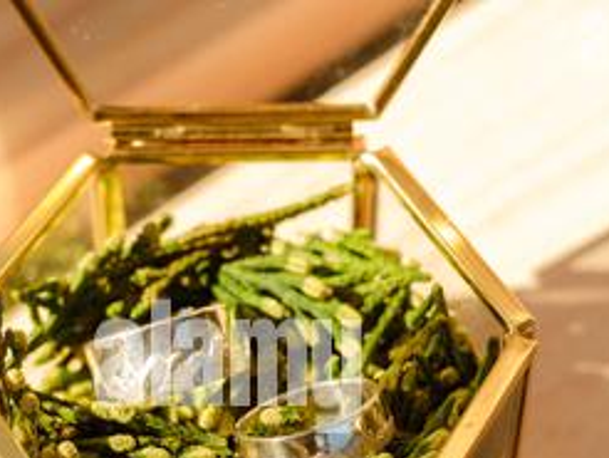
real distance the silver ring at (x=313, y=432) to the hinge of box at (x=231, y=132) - 55 millimetres
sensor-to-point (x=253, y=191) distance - 383 millimetres
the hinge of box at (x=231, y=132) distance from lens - 329 millimetres
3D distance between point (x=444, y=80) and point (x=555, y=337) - 70 millimetres
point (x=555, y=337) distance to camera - 360 millimetres
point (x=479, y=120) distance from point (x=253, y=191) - 47 millimetres
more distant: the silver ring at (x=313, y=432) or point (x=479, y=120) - Point (x=479, y=120)
